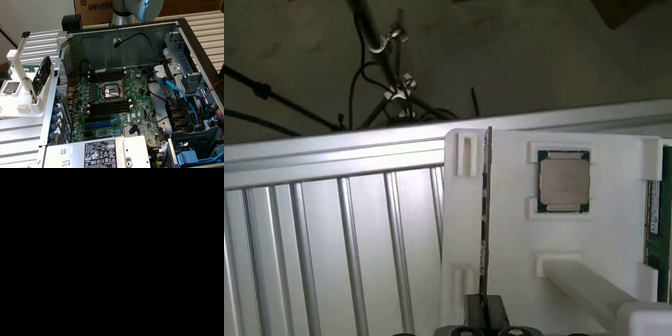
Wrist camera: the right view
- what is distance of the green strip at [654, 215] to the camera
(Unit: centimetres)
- approx. 29.6cm
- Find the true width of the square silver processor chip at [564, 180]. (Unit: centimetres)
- approx. 4.3cm
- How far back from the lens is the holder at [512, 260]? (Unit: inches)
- approx. 11.7in
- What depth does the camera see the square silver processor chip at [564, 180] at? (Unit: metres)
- approx. 0.288m
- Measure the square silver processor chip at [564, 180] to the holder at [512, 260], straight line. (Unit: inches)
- approx. 3.2in
